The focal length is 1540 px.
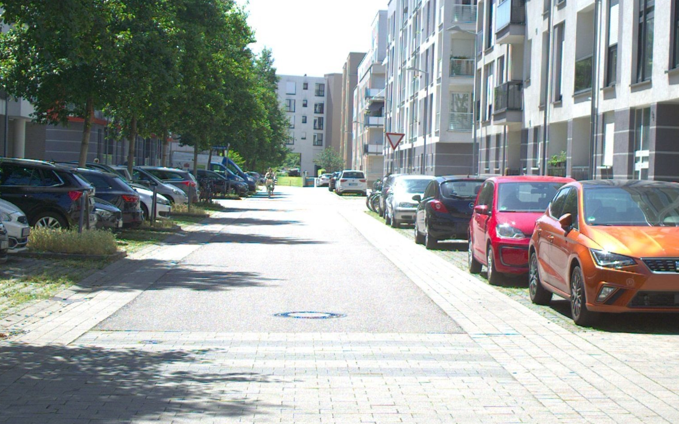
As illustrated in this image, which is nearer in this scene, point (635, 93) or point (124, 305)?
point (124, 305)

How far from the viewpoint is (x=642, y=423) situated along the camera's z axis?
955cm

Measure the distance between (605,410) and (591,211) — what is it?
20.0 feet

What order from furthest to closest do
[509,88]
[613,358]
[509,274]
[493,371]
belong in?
[509,88] → [509,274] → [613,358] → [493,371]

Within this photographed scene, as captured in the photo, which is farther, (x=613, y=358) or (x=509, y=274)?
(x=509, y=274)

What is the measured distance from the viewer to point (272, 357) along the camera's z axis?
1273 centimetres

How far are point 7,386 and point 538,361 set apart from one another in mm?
4430

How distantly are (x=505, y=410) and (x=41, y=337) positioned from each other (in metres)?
5.35

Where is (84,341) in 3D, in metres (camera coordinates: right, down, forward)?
(-2.25, 1.14, 13.53)

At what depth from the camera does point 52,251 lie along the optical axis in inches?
969

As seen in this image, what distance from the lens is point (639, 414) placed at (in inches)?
392

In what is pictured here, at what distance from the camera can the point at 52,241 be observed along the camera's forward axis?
2473 centimetres

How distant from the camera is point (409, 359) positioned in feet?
41.7

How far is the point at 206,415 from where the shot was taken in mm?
9672

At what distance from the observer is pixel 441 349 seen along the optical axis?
528 inches

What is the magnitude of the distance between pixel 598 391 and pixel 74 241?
14970 millimetres

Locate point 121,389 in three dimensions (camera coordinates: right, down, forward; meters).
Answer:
(-1.51, 1.22, 10.66)

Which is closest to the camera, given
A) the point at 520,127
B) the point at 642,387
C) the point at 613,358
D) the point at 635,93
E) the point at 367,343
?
the point at 642,387

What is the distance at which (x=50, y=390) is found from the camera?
10.5m

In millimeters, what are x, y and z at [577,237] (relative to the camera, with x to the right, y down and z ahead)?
(2479, 263, 16016)

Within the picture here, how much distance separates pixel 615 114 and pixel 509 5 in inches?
850

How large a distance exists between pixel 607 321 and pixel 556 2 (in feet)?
109

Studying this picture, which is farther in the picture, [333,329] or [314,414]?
[333,329]
